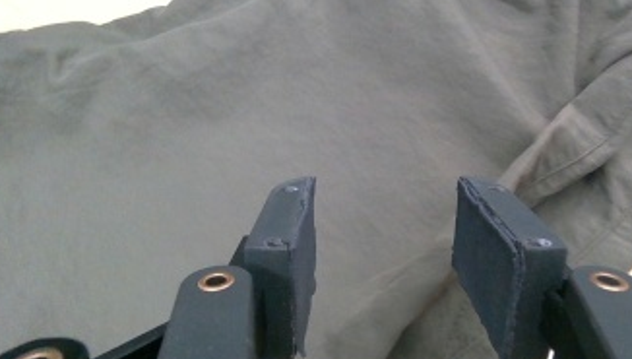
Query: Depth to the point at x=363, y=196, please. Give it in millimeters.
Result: Roughly 171 mm.
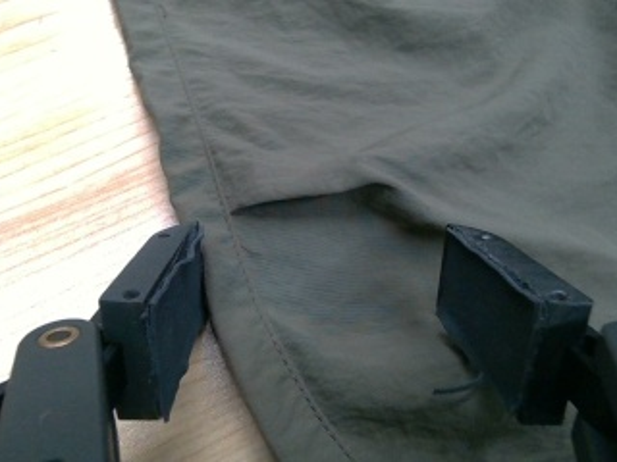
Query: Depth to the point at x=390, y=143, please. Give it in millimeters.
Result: Roughly 138 mm.
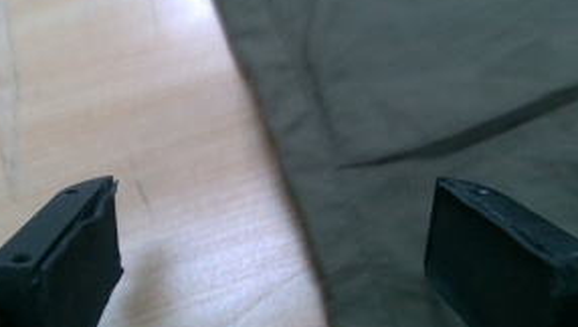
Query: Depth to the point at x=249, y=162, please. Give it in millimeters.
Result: Roughly 129 mm.
